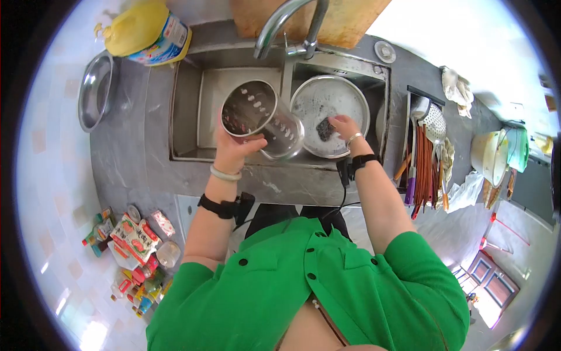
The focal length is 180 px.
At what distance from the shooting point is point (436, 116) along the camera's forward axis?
424 millimetres

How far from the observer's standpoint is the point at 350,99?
59.9 centimetres

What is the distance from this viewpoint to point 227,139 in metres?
0.285

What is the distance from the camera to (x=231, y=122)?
11.65 inches

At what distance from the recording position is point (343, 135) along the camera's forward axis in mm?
482

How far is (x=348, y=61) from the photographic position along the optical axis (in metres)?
0.469

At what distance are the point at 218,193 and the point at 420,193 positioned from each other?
0.595 metres

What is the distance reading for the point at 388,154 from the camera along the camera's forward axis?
0.540 m

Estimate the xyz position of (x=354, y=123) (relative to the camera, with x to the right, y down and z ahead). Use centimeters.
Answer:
(17.2, -15.1, 46.2)

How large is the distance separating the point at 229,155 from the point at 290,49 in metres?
0.336

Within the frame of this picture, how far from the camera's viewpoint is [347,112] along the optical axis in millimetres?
618

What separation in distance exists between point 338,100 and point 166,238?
2.913ft

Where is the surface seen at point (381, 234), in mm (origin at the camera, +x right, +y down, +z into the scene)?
(162, 103, 284)

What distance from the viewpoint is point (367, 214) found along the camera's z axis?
1.174 ft

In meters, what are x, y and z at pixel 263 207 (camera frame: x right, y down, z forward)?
(-0.109, 0.116, 0.684)

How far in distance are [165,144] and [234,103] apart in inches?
14.55
